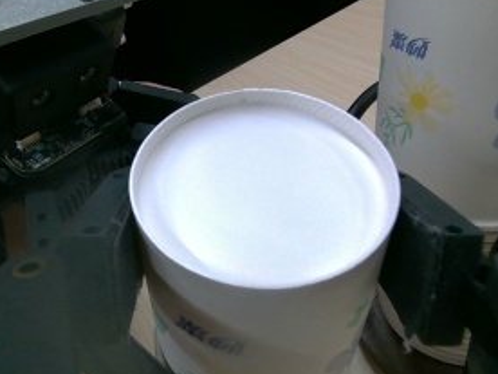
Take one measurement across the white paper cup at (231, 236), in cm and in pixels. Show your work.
Physical size ≈ 4.5 cm
Opposite edges: (143, 236), (387, 236)
Apparent size = 387 - 143 = 244 px
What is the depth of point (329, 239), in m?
0.07
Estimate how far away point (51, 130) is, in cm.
14.9
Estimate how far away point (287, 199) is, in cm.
8.0
